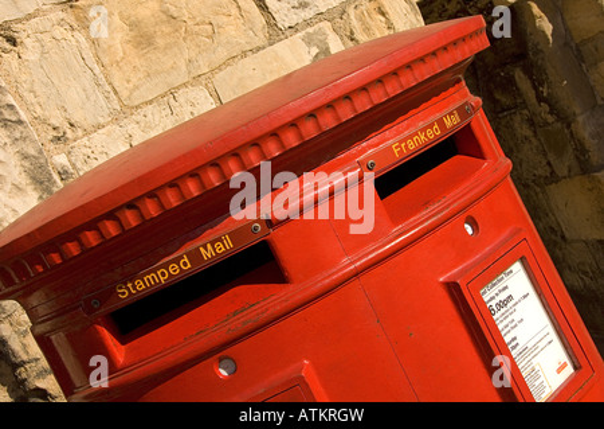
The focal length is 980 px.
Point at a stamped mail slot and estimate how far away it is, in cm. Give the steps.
Pixel: (175, 268)
Edges: (85, 309), (267, 226)
Size in pixels = sqrt((267 - 85)^2 + (309 - 226)^2) = 200 px
Physical size: about 26.4 cm
Distance from the camera = focal length * physical size / size in pixels = 980 * 26.4 / 200 = 129.4 cm
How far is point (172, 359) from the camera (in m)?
1.299
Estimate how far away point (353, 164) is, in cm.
131.4
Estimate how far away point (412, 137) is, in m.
1.353
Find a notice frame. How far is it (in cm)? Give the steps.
Pixel: (549, 307)
Edges: (483, 260), (571, 400)
Size in pixels = sqrt((571 - 483)^2 + (400 - 260)^2) = 165 px
Physical size: about 23.9 cm
Distance from the camera = focal length * physical size / size in pixels = 980 * 23.9 / 165 = 142.0 cm
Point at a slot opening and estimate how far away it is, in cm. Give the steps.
Pixel: (199, 289)
Edges: (114, 326), (274, 257)
Size in pixels = sqrt((274 - 114)^2 + (326 - 257)^2) = 174 px
Physical size: about 26.5 cm
Distance from the camera = focal length * physical size / size in pixels = 980 * 26.5 / 174 = 149.3 cm
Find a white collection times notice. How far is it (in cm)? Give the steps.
Pixel: (528, 331)
Edges: (501, 273), (555, 390)
Size in pixels = sqrt((555 - 501)^2 + (390 - 273)^2) = 129 px
Physical size: about 18.8 cm
Distance from the camera = focal length * physical size / size in pixels = 980 * 18.8 / 129 = 142.8 cm
